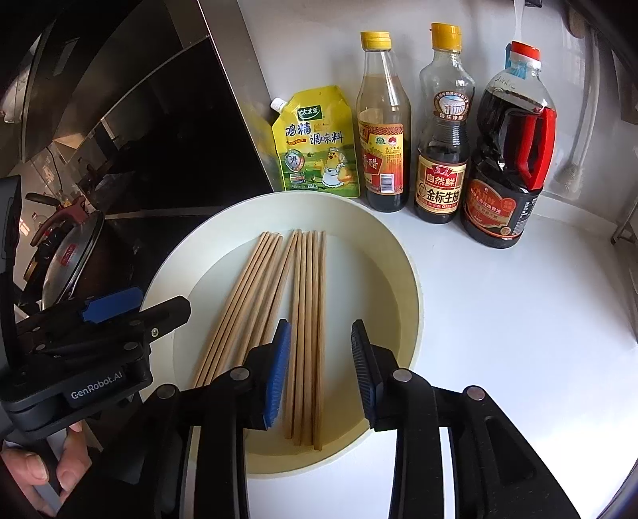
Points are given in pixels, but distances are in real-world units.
Euclidean point x=403, y=268–point x=406, y=413 = 156 mm.
closer one (point x=421, y=386, point x=403, y=268) = Point x=421, y=386.
depth of point x=258, y=121 = 290 mm.
range to point x=375, y=161 = 270 mm.
estimated depth of point x=247, y=347 = 234 mm.
point x=406, y=413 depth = 60 mm.
estimated depth of point x=201, y=134 = 289 mm.
